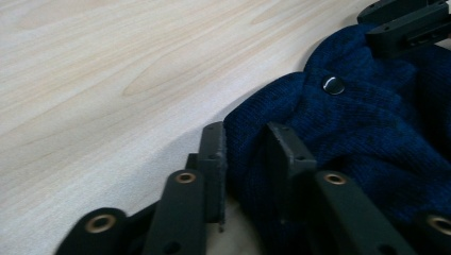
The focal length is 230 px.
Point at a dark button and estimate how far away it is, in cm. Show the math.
Location: (332, 82)
Edge pixels: (322, 85), (344, 85)
Size in pixels = 344 − 322 = 22 px
Real size ≈ 1.1 cm
Depth = focal length × real size ÷ size in pixels = 230 × 1.1 ÷ 22 = 11.5 cm
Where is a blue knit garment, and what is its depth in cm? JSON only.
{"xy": [373, 130], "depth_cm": 9.4}
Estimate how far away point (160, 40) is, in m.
0.139
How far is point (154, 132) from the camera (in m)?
0.113
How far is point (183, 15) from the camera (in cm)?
15.2
